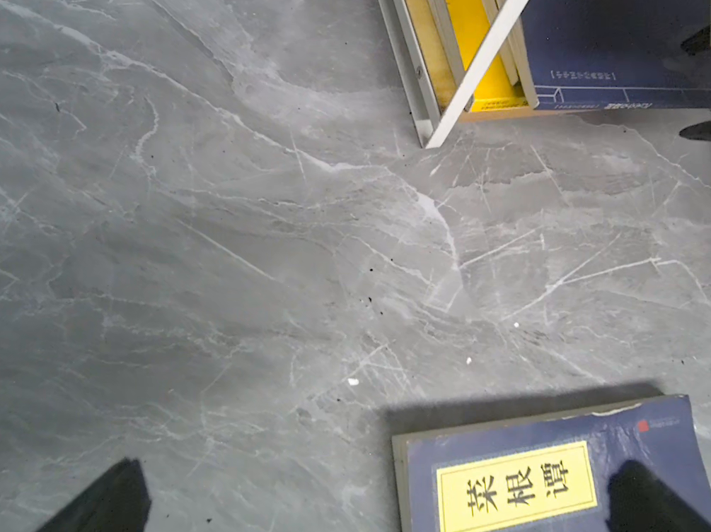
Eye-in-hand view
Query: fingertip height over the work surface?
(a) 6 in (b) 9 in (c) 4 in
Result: (a)
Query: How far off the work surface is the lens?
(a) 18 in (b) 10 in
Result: (b)
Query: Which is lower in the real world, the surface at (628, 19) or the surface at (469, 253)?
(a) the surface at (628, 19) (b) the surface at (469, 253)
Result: (b)
